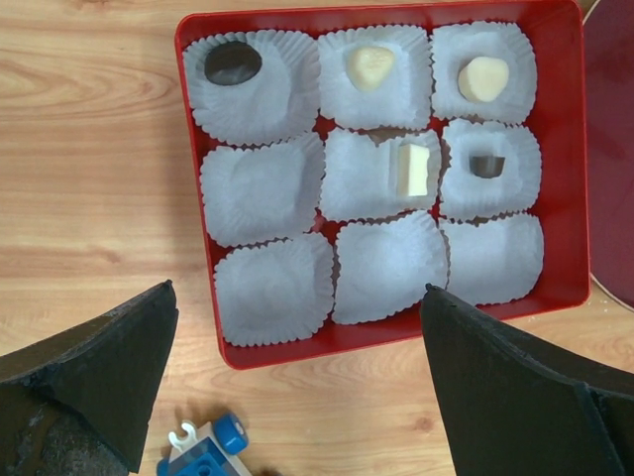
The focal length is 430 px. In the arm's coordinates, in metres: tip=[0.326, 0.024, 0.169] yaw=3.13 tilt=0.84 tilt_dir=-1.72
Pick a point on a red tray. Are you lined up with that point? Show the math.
Red tray: pixel (568, 199)
Going straight down, the gripper lands at: (265, 254)
Offset right in the picture ≈ 0.209 m
Offset up in the picture ≈ 0.041 m
Picture right, in the arm's axes = (cos(yaw), sin(yaw)) = (cos(3.13), sin(3.13)) = (-1.000, 0.012)
Picture up, in the arm's axes = (-sin(yaw), cos(yaw)) = (-0.012, -1.000)
Move = offset right × picture right + offset up × picture up = 0.209 × (-1.000, 0.012) + 0.041 × (-0.012, -1.000) = (-0.209, -0.038) m
Goal = tip + move = (0.326, 0.024) + (-0.209, -0.038) = (0.117, -0.014) m
Distance to move = √((-0.209)² + (-0.038)²) = 0.212 m
Lined up (within 0.02 m)? 0.212 ≥ 0.02, so no
